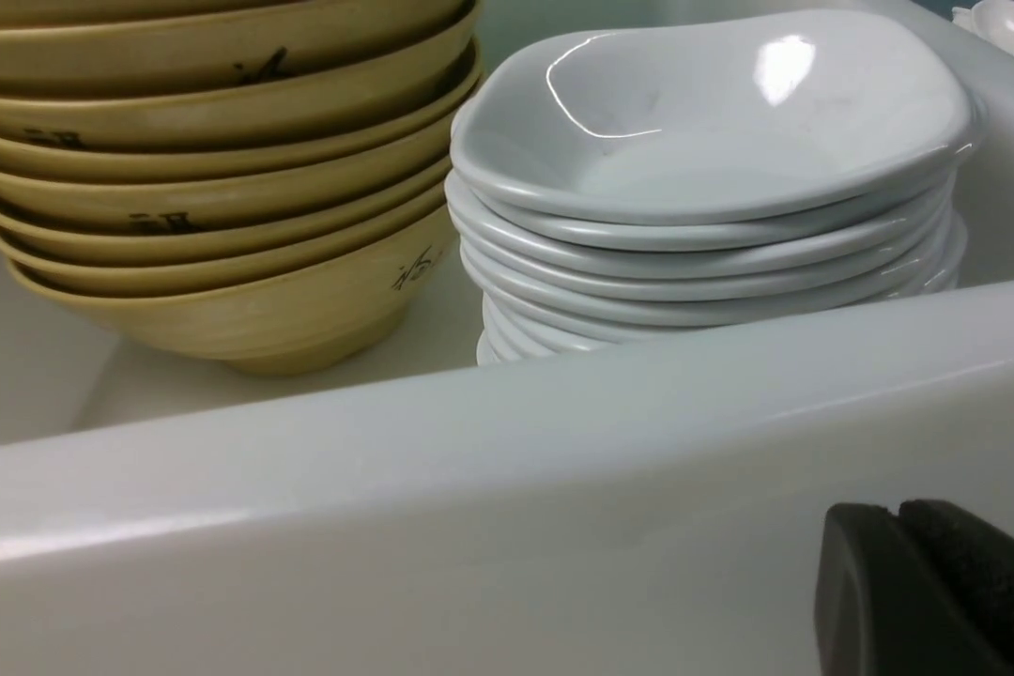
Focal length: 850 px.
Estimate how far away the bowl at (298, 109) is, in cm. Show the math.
True span ≈ 15.0 cm
Edge pixels: (17, 139), (458, 57)
Span in pixels = √((458 − 17)² + (139 − 57)²) = 449 px
Distance = focal length × true span ÷ span in pixels = 850 × 15.0 ÷ 449 = 28.4 cm
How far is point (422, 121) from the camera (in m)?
0.317
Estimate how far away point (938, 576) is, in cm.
9.7
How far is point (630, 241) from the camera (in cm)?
17.2
